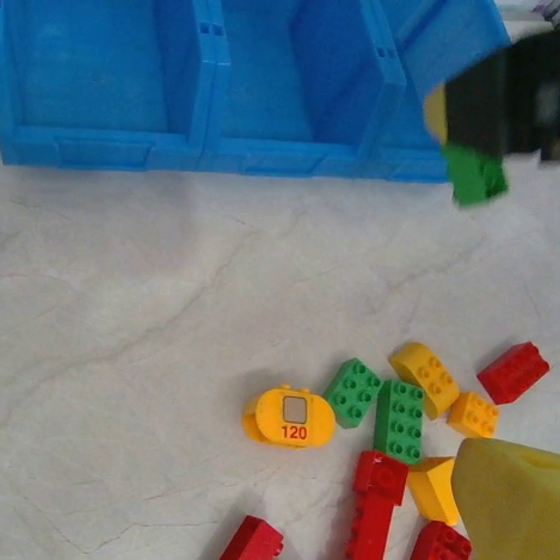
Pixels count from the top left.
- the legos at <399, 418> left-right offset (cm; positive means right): +15
